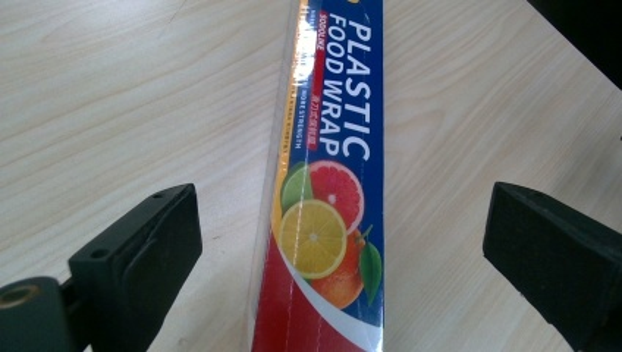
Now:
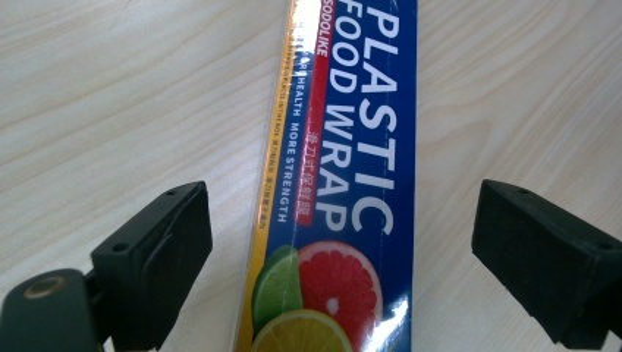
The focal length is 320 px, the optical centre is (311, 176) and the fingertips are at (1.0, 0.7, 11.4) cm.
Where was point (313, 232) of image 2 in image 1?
[318, 154]
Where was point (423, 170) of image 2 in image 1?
[394, 143]
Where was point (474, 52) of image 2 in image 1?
[430, 60]
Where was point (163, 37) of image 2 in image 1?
[197, 44]
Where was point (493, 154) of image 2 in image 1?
[447, 134]
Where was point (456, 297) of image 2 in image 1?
[422, 234]
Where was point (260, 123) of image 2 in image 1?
[271, 106]
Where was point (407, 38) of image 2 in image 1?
[376, 41]
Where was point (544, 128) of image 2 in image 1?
[485, 116]
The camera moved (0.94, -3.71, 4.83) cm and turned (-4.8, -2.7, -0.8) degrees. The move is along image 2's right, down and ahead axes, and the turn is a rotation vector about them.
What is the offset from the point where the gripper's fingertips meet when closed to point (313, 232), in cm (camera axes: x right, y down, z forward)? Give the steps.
Same point in image 1: (318, 154)
Lens distortion: small
With the camera's turn undone = (318, 154) rotated by (4.8, 2.7, 0.8) degrees = (334, 127)
Disparity in y = 127 − 232 = -105 px
Pixels from centre = 127 − 176 = -49 px
Depth = (focal length × move down − pixels from centre × move ahead) ÷ disparity = (320 × (-3.71) − (-49) × 4.83) ÷ (-105) = (-1187.2 − (-236.67)) ÷ (-105) = -950.53 ÷ (-105) = 9.1 cm
Right of the camera = (x − centre x) × depth ÷ focal length = (313 − 311) × 9.1 ÷ 320 = 0.1 cm
Down from the camera = (y − centre y) × depth ÷ focal length = (232 − 176) × 9.1 ÷ 320 = 1.6 cm
Offset = (right, down, depth) − fingertips = (0.1, 1.6, 9.1) − (1.0, 0.7, 11.4) = (-0.9, 0.9, -2.3) cm
Would closing now pinch that exact spot? yes
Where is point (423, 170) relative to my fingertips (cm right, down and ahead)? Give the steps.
Same point in image 1: (394, 143)
Lens distortion: small
With the camera's turn undone = (394, 143) rotated by (4.8, 2.7, 0.8) degrees = (412, 116)
Disparity in y = 116 − 170 = -54 px
Pixels from centre = 116 − 176 = -60 px
Depth = (focal length × move down − pixels from centre × move ahead) ÷ disparity = (320 × (-3.71) − (-60) × 4.83) ÷ (-54) = (-1187.2 − (-289.8)) ÷ (-54) = -897.4 ÷ (-54) = 16.6 cm
Right of the camera = (x − centre x) × depth ÷ focal length = (423 − 311) × 16.6 ÷ 320 = 5.8 cm
Down from the camera = (y − centre y) × depth ÷ focal length = (170 − 176) × 16.6 ÷ 320 = -0.3 cm
Offset = (right, down, depth) − fingertips = (5.8, -0.3, 16.6) − (1.0, 0.7, 11.4) = (4.8, -1.0, 5.2) cm
Would closing now pinch that exact spot? no
